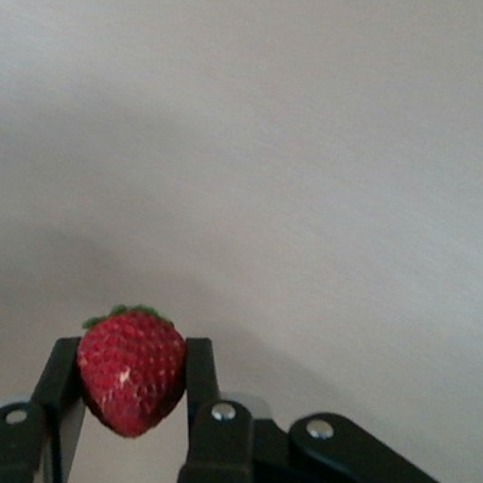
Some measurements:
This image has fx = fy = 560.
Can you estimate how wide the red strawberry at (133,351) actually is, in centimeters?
3 centimeters
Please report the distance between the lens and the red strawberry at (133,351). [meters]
0.14 meters
